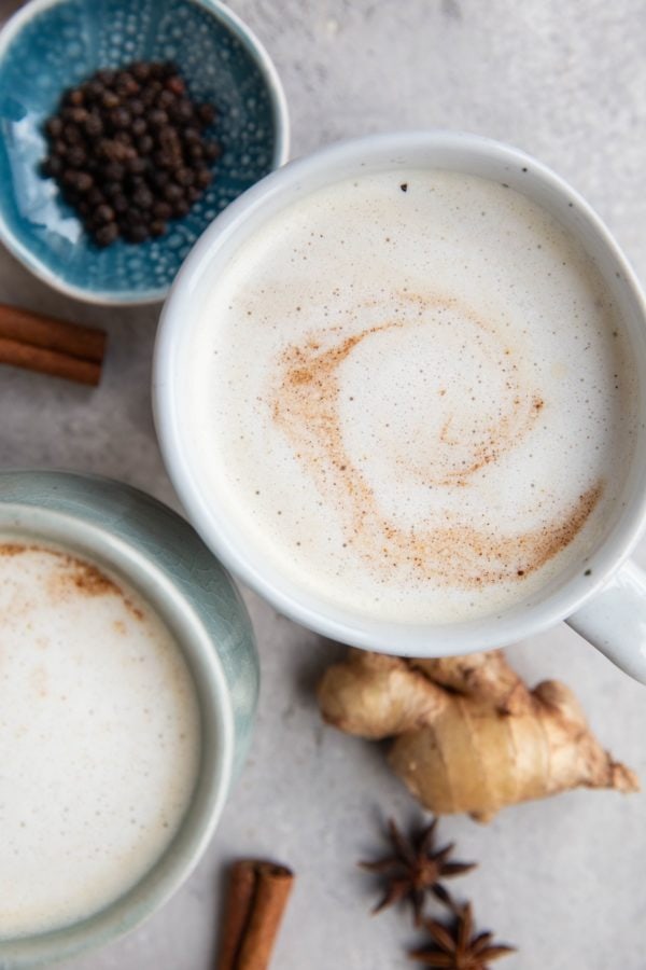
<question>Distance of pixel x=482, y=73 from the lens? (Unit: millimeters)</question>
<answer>Approximately 362 millimeters.</answer>
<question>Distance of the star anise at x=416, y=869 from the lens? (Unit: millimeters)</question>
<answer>Approximately 375 millimeters.</answer>
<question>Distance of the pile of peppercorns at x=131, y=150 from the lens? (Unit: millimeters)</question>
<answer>Approximately 350 millimeters.</answer>
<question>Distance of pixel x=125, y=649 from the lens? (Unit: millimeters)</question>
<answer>Approximately 307 millimeters.</answer>
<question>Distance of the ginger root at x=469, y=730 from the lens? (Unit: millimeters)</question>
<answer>Approximately 362 millimeters.</answer>
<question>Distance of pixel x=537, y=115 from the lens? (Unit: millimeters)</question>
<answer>Approximately 364 millimeters.</answer>
